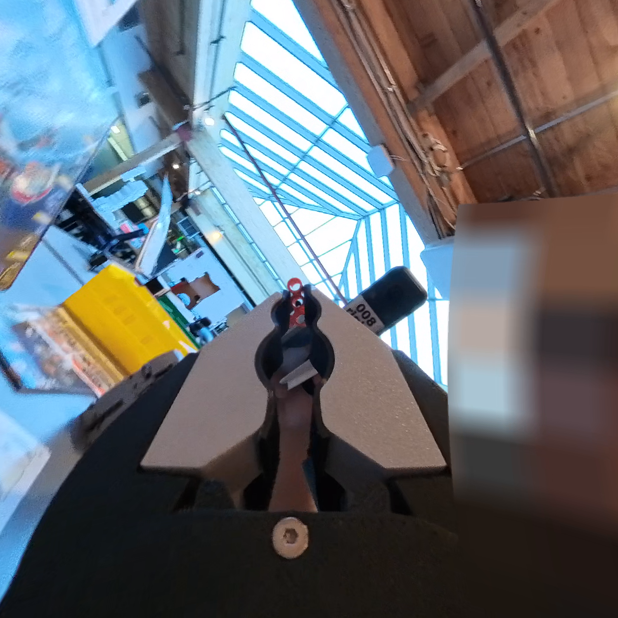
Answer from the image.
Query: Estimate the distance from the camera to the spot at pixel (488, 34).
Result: 177.0 cm.
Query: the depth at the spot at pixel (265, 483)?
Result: 22.2 cm.
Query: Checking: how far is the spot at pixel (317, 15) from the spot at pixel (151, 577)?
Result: 323.0 cm.
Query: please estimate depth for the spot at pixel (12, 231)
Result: 26.6 cm.
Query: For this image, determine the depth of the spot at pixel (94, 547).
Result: 5.0 cm.
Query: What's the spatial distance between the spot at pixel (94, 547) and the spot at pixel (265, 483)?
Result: 19.4 cm.
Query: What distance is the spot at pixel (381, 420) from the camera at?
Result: 7.3 cm.
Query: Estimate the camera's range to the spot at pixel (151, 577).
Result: 4.4 cm.
